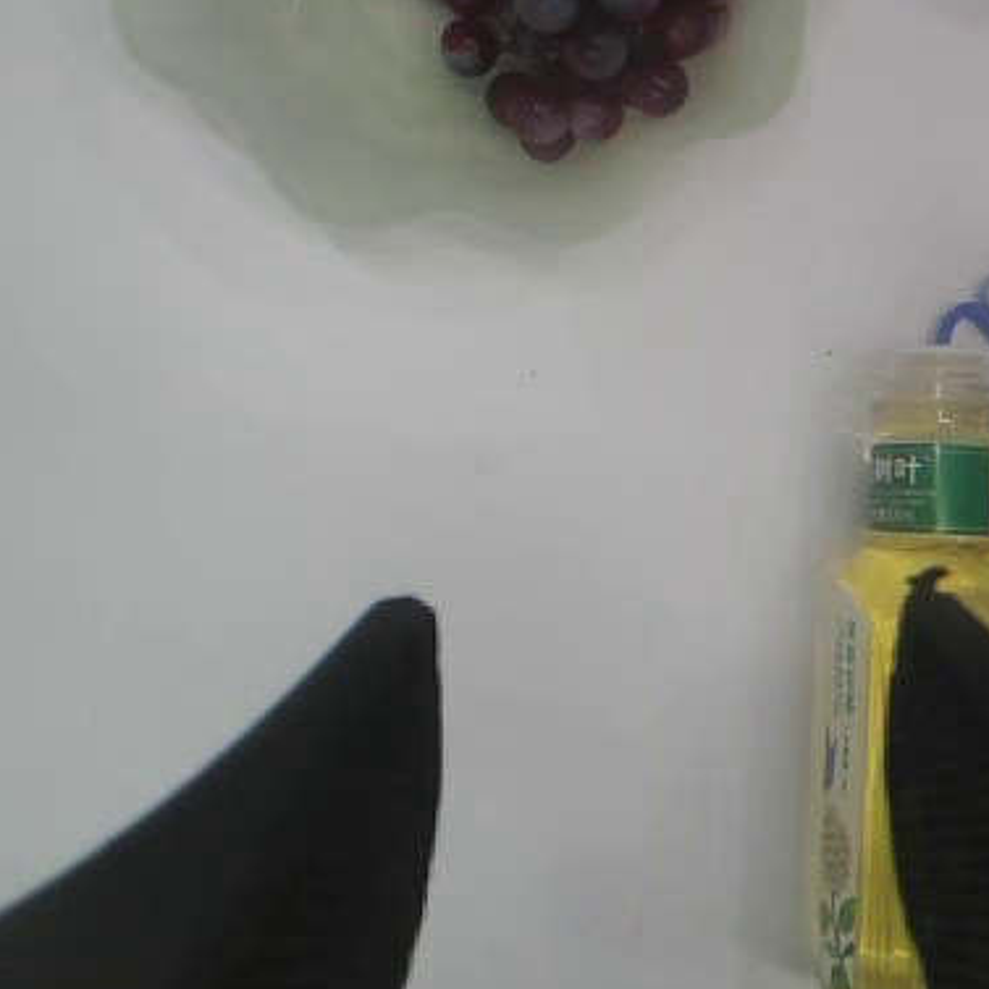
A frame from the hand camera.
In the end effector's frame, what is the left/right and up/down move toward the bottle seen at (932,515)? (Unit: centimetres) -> right by 8.4 centimetres; down by 11.6 centimetres
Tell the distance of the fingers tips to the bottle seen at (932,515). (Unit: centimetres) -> 28.7 centimetres
